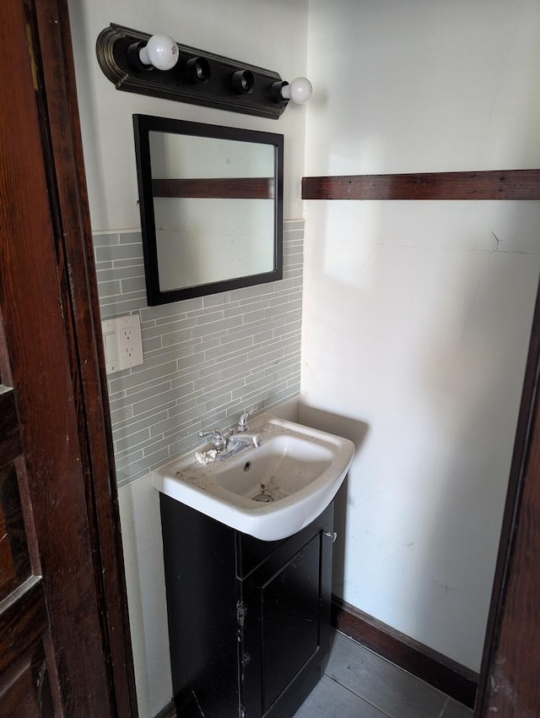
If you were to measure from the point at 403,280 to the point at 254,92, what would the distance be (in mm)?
701

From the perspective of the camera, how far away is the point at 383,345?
63.9 inches

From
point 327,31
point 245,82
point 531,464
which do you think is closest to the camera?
point 531,464

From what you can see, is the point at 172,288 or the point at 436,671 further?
the point at 436,671

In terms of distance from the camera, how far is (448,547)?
5.31 ft

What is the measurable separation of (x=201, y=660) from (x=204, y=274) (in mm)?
1119

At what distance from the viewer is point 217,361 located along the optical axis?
1484 millimetres

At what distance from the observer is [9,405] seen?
0.76 metres

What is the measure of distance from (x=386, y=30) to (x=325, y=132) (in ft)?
1.04

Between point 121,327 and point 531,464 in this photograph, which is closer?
point 531,464

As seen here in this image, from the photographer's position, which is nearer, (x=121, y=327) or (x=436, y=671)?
(x=121, y=327)

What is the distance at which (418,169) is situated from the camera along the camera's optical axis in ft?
4.69

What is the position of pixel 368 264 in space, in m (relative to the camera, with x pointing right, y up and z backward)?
(0.32, 0.31, -1.59)

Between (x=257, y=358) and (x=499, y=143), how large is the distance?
0.93m

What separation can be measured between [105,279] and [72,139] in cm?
32

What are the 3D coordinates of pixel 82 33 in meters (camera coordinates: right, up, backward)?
(-0.38, 0.66, -0.99)

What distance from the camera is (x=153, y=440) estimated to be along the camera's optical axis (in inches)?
52.5

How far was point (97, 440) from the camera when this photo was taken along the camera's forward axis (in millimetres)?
1018

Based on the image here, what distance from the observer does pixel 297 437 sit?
1605 mm

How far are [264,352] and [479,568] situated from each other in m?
0.98

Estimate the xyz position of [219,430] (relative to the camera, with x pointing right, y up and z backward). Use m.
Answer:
(-0.16, -0.22, -1.54)

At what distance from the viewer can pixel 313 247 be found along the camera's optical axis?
172cm

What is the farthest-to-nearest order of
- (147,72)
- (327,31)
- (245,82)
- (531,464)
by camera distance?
1. (327,31)
2. (245,82)
3. (147,72)
4. (531,464)
